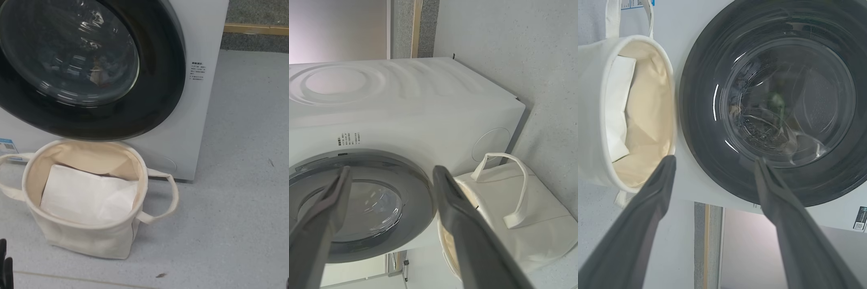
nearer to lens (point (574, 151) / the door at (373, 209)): point (574, 151)
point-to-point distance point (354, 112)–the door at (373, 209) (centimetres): 35.1
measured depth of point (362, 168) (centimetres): 41.7
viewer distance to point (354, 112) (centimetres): 42.1
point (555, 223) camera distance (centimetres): 46.3
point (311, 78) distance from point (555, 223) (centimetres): 69.8
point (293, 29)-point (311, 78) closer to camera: point (311, 78)
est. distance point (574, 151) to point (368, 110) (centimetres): 44.8
